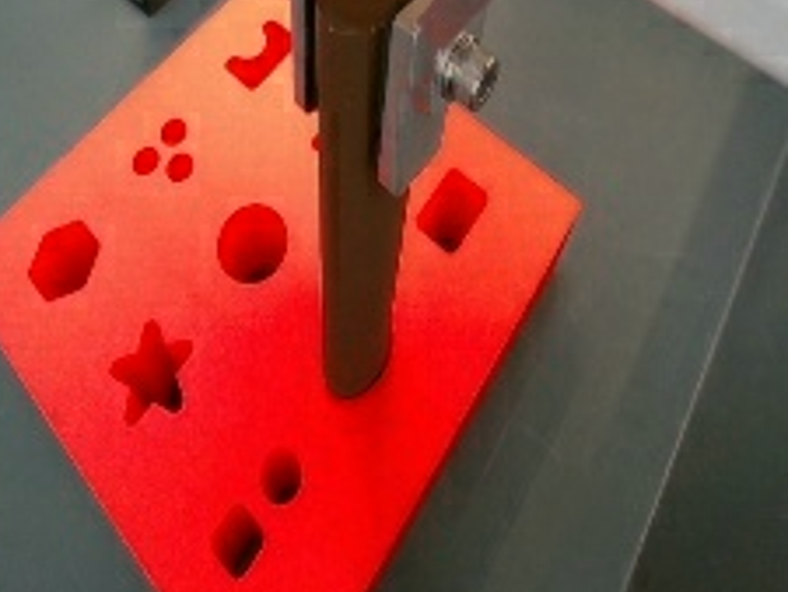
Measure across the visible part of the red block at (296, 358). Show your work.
True size ≈ 23.0 cm
Edge pixels: (53, 173), (440, 468)
Apparent size = √((440 − 53)² + (468 − 173)²) = 487 px
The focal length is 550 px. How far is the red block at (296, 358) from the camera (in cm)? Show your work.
Depth = focal length × true size ÷ apparent size = 550 × 23.0 ÷ 487 = 26.0 cm
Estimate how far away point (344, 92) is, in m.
0.125
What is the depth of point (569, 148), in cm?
35.3
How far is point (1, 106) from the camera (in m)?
0.391
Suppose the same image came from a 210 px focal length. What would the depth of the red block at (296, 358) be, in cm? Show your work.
Depth = focal length × true size ÷ apparent size = 210 × 23.0 ÷ 487 = 9.9 cm
